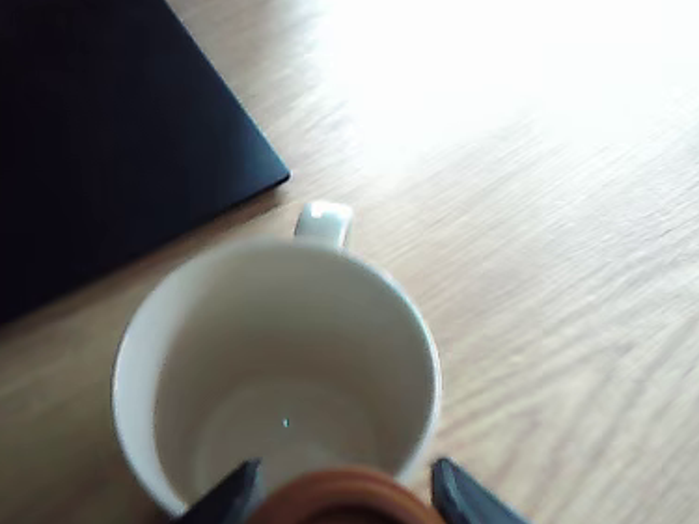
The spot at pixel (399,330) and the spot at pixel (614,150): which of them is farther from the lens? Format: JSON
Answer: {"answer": "spot at pixel (614,150)"}
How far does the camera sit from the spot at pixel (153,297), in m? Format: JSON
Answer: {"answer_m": 0.218}
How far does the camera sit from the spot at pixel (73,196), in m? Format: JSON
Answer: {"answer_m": 0.320}
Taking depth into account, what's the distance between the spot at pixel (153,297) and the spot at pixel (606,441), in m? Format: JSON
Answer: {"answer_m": 0.159}
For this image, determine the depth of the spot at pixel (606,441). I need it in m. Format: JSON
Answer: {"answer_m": 0.284}
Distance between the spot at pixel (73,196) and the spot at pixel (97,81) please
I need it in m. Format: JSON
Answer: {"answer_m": 0.058}
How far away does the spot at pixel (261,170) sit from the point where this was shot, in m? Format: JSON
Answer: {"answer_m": 0.330}
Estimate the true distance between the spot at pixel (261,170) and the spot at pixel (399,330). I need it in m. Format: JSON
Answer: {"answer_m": 0.127}
